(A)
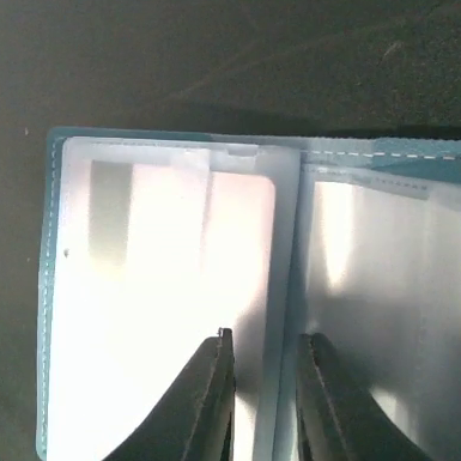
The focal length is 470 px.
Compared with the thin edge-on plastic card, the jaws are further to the left in the image.
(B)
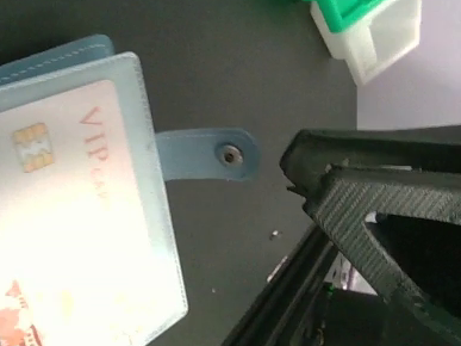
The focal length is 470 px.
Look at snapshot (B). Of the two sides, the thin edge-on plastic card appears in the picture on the left.
